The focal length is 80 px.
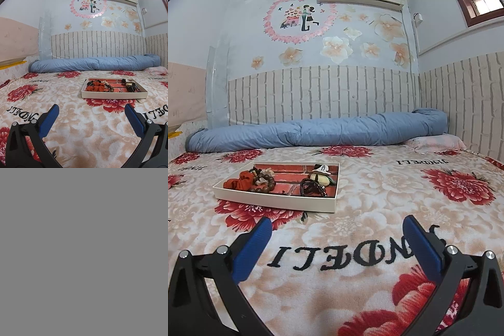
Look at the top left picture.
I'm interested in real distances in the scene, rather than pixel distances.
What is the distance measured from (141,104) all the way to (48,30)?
5.523 feet

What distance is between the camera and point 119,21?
3.343ft

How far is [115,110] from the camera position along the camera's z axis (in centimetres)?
25.8

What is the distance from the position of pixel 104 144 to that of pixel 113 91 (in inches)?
11.96

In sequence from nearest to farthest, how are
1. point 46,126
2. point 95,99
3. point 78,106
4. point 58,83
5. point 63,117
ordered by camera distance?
point 46,126, point 63,117, point 78,106, point 95,99, point 58,83

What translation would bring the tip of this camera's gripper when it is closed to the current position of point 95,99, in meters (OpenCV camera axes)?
(0.039, 0.037, 0.224)

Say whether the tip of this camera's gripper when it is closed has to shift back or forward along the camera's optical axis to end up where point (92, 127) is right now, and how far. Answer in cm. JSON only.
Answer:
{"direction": "forward", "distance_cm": 7.4}

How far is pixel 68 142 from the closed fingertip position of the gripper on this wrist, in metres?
0.13

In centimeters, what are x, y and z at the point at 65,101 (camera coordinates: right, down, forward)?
(-8.1, 7.8, 33.9)

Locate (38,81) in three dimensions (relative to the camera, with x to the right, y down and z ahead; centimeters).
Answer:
(-41.9, -2.4, 64.4)

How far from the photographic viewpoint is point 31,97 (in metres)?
0.37

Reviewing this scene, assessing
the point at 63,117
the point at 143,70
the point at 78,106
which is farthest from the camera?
the point at 143,70

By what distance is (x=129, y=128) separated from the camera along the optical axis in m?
0.17

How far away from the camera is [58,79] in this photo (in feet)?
2.19

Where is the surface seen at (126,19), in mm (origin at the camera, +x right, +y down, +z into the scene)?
(776, -1241, 974)

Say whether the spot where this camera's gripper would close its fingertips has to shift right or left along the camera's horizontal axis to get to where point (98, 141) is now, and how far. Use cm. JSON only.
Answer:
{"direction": "right", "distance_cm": 1.9}

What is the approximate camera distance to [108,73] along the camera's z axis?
0.81 meters

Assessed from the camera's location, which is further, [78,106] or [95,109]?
[78,106]

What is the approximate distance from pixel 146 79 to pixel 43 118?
763 mm

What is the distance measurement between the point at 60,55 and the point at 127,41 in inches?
49.29

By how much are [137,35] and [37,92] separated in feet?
5.75

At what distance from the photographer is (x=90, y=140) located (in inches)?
6.32

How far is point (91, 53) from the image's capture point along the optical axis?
1283 mm

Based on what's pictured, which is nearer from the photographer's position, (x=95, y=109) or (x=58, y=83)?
(x=95, y=109)

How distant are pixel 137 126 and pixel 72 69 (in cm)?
92.6

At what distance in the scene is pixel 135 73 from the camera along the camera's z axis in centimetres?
75.4

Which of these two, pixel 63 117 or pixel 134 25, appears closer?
pixel 63 117
